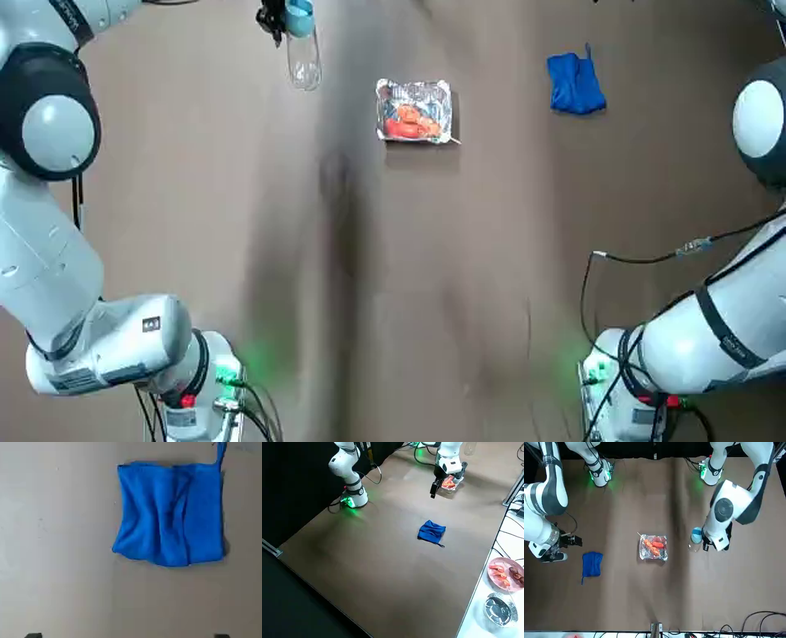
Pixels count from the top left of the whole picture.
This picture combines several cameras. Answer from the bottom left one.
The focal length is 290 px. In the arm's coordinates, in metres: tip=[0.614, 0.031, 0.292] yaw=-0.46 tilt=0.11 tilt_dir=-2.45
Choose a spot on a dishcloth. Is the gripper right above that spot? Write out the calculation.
Dishcloth: at (169, 514)
Where the gripper would land: (149, 533)
Offset right in the image ≈ 0.030 m
Offset up in the image ≈ 0.029 m
Image right, in the arm's axes = (cos(yaw), sin(yaw)) = (cos(-0.46), sin(-0.46)) = (0.896, -0.444)
Image up, in the arm's axes = (-sin(yaw), cos(yaw)) = (0.444, 0.896)
Move = offset right · image right + offset up · image up = 0.030 · (0.896, -0.444) + 0.029 · (0.444, 0.896) = (0.040, 0.013) m
New position = tip + move = (0.614, 0.031) + (0.040, 0.013) = (0.654, 0.044) m
Distance to move = √(0.040² + 0.013²) = 0.042 m
Lined up (within 0.02 m)? 0.042 ≥ 0.02, so no
